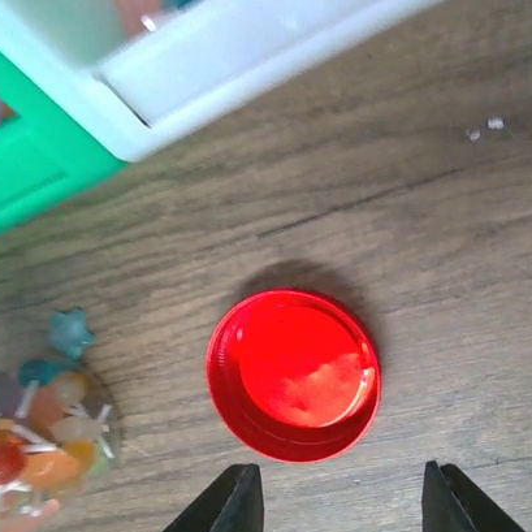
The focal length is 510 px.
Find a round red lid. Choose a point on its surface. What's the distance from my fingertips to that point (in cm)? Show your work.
Where the fingertips would meet: pixel (341, 495), depth ≈ 9.5 cm
Round red lid: pixel (294, 375), depth ≈ 19.4 cm
Ahead = object depth − fingertip depth = 19.4 − 9.5 = 9.9 cm
Right of the fingertips ≈ -1.6 cm
Down from the fingertips ≈ -1.0 cm
Total distance = √(ahead² + right² + down²) = √(9.9² + (-1.6)² + (-1.0)²) = 10.1 cm
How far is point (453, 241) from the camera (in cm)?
17.3
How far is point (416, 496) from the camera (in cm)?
19.3
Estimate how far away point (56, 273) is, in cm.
21.0
